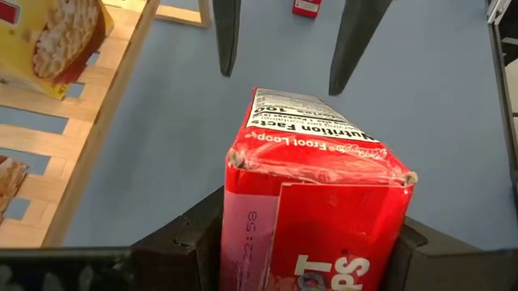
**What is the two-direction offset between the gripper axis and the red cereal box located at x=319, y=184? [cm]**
0.3 cm right, 2.8 cm up

